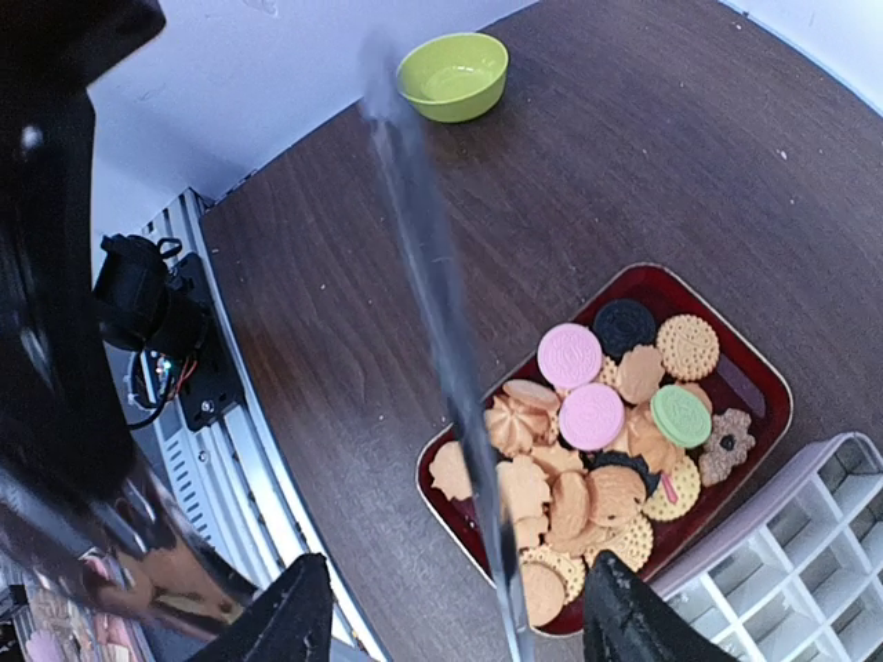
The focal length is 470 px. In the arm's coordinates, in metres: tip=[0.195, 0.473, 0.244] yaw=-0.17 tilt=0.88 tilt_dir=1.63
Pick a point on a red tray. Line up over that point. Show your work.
Red tray: at (742, 382)
Where the gripper would land: (542, 544)
Error right in the picture ~ 0.153 m
Error up in the picture ~ 0.094 m
Picture right, in the arm's axes = (cos(yaw), sin(yaw)) = (cos(-0.17), sin(-0.17)) = (0.986, -0.169)
Picture up, in the arm's axes = (-sin(yaw), cos(yaw)) = (0.169, 0.986)
Move = error right * picture right + error up * picture up = 0.153 * (0.986, -0.169) + 0.094 * (0.169, 0.986) = (0.167, 0.067) m
New position = tip + move = (0.195, 0.473) + (0.167, 0.067) = (0.362, 0.540) m
Length of the move = sqrt(0.167**2 + 0.067**2) = 0.180 m
Already lined up (within 0.02 m)? 0.180 >= 0.02, so no
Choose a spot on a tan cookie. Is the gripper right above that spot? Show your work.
Tan cookie: at (687, 344)
Where the gripper would land: (542, 544)
Error right in the picture ~ 0.113 m
Error up in the picture ~ 0.125 m
Picture right, in the arm's axes = (cos(yaw), sin(yaw)) = (cos(-0.17), sin(-0.17)) = (0.986, -0.169)
Picture up, in the arm's axes = (-sin(yaw), cos(yaw)) = (0.169, 0.986)
Move = error right * picture right + error up * picture up = 0.113 * (0.986, -0.169) + 0.125 * (0.169, 0.986) = (0.133, 0.104) m
New position = tip + move = (0.195, 0.473) + (0.133, 0.104) = (0.328, 0.577) m
Length of the move = sqrt(0.133**2 + 0.104**2) = 0.169 m
Lined up (within 0.02 m)? 0.169 >= 0.02, so no
